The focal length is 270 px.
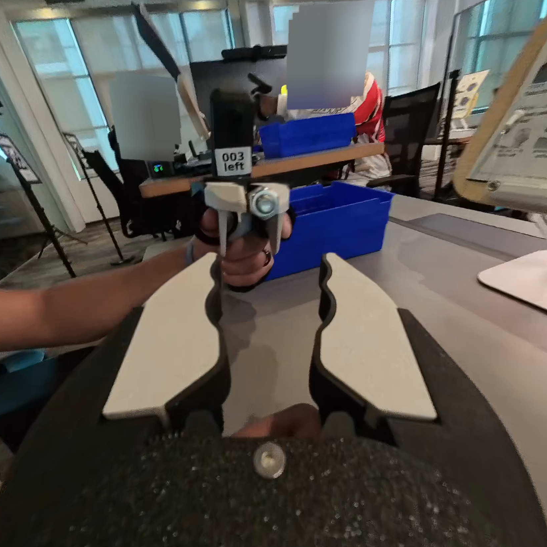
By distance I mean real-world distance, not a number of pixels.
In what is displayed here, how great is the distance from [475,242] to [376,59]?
618.3 cm

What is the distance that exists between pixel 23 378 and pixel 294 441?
50.1 centimetres

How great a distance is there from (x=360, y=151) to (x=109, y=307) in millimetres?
808

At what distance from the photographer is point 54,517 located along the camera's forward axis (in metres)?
0.042

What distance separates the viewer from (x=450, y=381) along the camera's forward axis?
0.223 ft

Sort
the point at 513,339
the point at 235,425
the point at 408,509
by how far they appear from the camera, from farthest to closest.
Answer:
the point at 513,339, the point at 235,425, the point at 408,509

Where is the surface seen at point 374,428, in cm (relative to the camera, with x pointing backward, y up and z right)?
(-6.3, -3.7, 2.4)

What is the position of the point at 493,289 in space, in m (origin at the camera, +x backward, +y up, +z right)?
(-0.352, -0.021, 0.289)

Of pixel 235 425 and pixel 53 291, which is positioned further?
pixel 53 291

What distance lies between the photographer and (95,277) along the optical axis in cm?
38.7

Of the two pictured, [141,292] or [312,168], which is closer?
[141,292]

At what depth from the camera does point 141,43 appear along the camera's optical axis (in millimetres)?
4026

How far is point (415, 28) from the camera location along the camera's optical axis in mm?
4988

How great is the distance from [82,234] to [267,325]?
4915 mm

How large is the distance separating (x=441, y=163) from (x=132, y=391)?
1.433 metres

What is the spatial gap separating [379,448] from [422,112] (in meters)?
1.776

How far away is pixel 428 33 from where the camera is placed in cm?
500.6

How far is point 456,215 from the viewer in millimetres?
609

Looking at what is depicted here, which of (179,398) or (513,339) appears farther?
(513,339)

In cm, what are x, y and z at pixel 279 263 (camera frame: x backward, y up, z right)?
(-44.5, 1.5, 0.9)

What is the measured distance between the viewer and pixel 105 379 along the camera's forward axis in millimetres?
67

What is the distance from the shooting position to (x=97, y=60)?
3.968 m

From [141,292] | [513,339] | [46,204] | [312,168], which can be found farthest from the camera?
[46,204]
